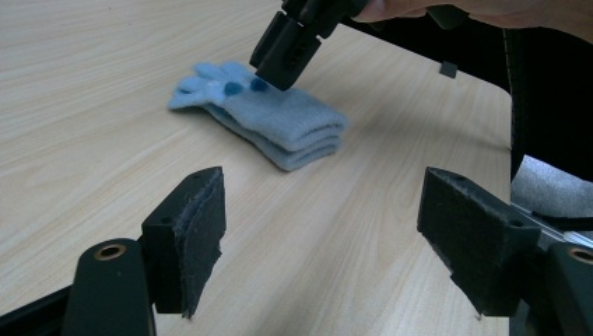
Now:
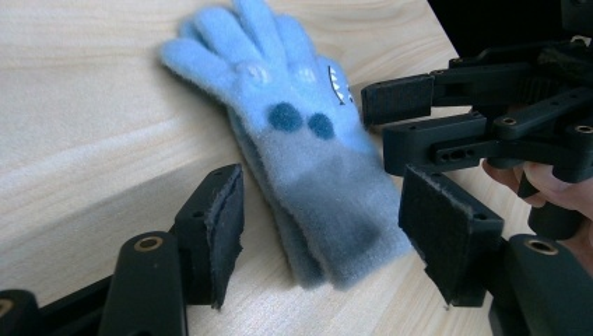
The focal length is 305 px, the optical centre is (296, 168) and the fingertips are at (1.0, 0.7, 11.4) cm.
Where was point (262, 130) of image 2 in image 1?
[223, 100]
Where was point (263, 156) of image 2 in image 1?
[230, 112]
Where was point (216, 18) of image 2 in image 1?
[187, 79]
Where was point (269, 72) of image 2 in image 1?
[219, 81]
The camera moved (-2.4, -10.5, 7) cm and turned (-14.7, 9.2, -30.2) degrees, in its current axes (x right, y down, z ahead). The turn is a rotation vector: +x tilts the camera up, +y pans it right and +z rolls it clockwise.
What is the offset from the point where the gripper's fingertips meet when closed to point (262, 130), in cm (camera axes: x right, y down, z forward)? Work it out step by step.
Match in image 1: (223, 100)
Lens distortion: small
Corrected for the turn = (223, 100) rotated by (14.7, -9.2, 30.2) degrees = (234, -38)
Shift in y = -38 - 130 = -168 px
Pixels from centre = -38 - 168 = -206 px
Depth = (focal length * move down - pixels from centre * move ahead) / shift = (305 * (-10.5) - (-206) * 7) / (-168) = (-3202.5 - (-1442)) / (-168) = -1760.5 / (-168) = 10.5 cm
Right of the camera = (x - centre x) * depth / focal length = (262 - 296) * 10.5 / 305 = -1.2 cm
Down from the camera = (y - centre y) * depth / focal length = (130 - 168) * 10.5 / 305 = -1.3 cm
From the fingertips = (right, down, depth) - fingertips = (-1.2, -1.3, 10.5) - (1.0, 0.7, 11.4) = (-2.2, -2.0, -0.9) cm
Between the fingers? no
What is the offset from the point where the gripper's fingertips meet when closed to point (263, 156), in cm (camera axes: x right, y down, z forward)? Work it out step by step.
Match in image 1: (230, 112)
Lens distortion: small
Corrected for the turn = (230, 112) rotated by (14.7, -9.2, 30.2) degrees = (235, -20)
Shift in y = -20 - 156 = -176 px
Pixels from centre = -20 - 168 = -188 px
Depth = (focal length * move down - pixels from centre * move ahead) / shift = (305 * (-10.5) - (-188) * 7) / (-176) = (-3202.5 - (-1316)) / (-176) = -1886.5 / (-176) = 10.7 cm
Right of the camera = (x - centre x) * depth / focal length = (263 - 296) * 10.7 / 305 = -1.2 cm
Down from the camera = (y - centre y) * depth / focal length = (156 - 168) * 10.7 / 305 = -0.4 cm
From the fingertips = (right, down, depth) - fingertips = (-1.2, -0.4, 10.7) - (1.0, 0.7, 11.4) = (-2.2, -1.1, -0.7) cm
Between the fingers? maybe
